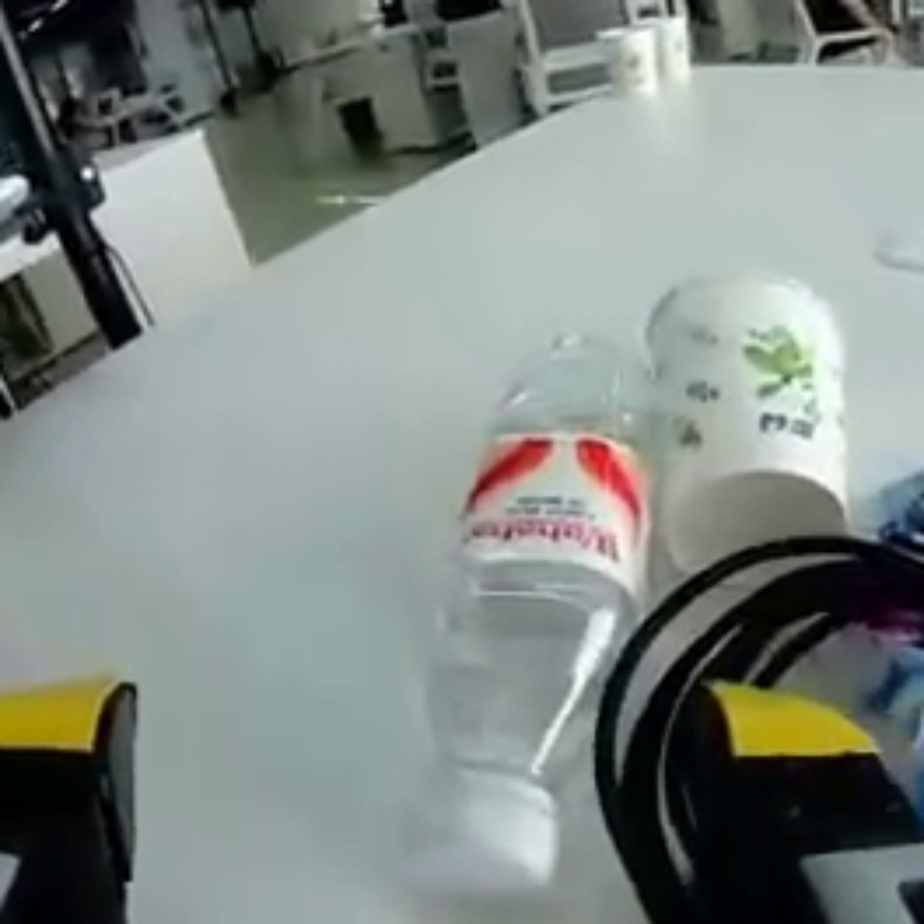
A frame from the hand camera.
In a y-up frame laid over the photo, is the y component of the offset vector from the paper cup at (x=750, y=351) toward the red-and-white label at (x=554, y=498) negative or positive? negative
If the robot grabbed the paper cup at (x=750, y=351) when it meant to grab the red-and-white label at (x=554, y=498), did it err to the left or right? right
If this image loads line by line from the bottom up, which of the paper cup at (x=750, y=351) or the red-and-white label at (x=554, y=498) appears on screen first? the red-and-white label
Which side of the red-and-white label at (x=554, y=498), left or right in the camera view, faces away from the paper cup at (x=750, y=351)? left
